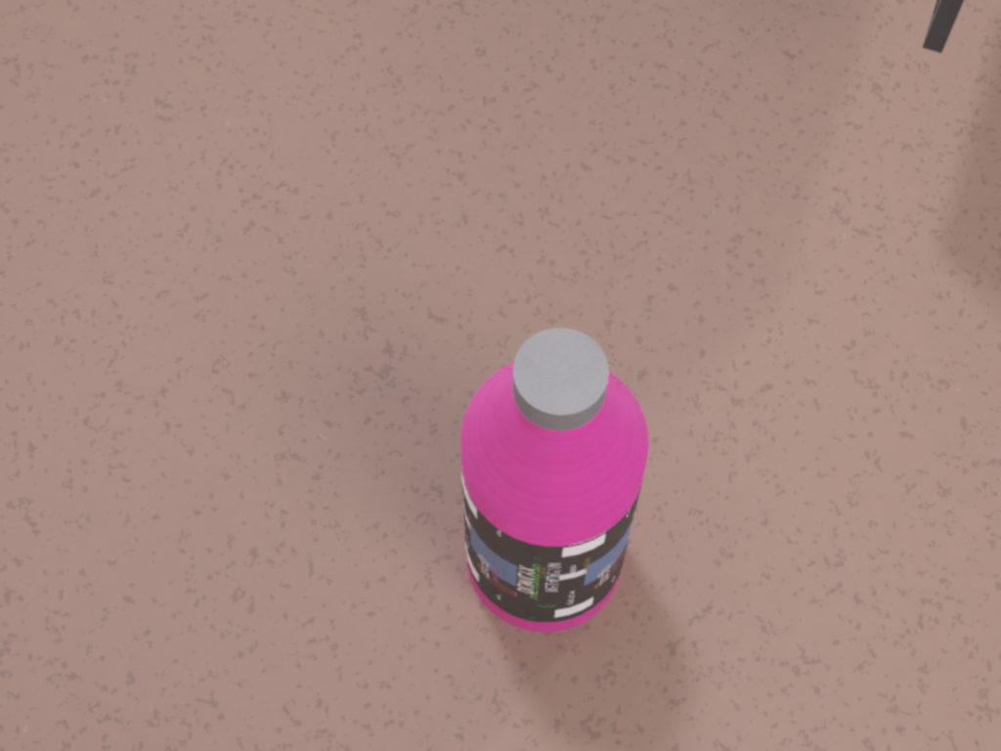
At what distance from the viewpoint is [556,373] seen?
504 millimetres

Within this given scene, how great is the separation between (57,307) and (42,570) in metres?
0.123

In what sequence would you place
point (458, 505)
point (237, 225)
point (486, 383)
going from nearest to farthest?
1. point (486, 383)
2. point (458, 505)
3. point (237, 225)

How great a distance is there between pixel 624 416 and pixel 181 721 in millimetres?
235

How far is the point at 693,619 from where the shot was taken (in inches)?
26.08

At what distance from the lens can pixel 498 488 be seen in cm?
54.0

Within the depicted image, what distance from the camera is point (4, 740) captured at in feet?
2.103

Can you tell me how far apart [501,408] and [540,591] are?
0.105 meters

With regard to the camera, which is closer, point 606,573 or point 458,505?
point 606,573

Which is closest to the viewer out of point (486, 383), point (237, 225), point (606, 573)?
point (486, 383)

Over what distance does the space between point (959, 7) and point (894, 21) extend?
0.172 meters

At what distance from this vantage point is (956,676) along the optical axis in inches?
25.72

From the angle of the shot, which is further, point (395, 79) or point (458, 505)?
point (395, 79)

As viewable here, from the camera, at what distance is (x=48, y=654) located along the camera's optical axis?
655 mm

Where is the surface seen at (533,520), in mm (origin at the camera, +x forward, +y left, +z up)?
(541, -11, -49)

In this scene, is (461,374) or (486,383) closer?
(486,383)

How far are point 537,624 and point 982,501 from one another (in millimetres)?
199

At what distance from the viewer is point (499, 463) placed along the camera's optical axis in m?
0.535

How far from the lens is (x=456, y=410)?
0.701 meters

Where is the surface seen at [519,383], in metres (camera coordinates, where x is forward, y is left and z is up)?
(0.502, -0.006, -0.003)

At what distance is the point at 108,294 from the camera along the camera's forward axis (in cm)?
72.4

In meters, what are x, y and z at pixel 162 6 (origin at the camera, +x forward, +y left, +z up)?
(0.789, 0.165, 0.181)

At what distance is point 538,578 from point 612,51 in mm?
299
